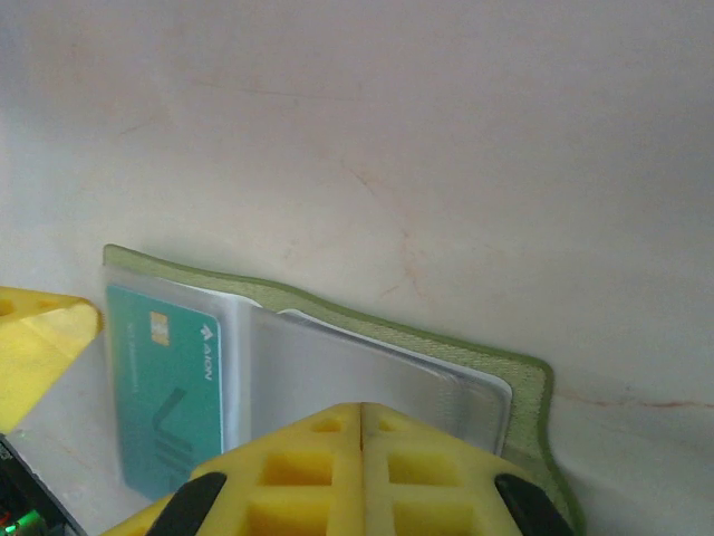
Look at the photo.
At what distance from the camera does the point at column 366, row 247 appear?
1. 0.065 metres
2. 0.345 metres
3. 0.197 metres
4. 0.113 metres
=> 4.
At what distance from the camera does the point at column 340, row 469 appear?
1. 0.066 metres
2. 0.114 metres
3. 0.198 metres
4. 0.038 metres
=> 1.
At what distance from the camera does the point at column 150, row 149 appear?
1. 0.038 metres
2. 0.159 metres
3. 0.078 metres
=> 2.
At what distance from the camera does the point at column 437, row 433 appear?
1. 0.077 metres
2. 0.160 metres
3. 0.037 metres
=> 1.
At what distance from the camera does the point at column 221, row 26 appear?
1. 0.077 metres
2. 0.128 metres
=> 2.
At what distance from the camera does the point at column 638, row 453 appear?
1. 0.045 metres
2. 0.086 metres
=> 2.
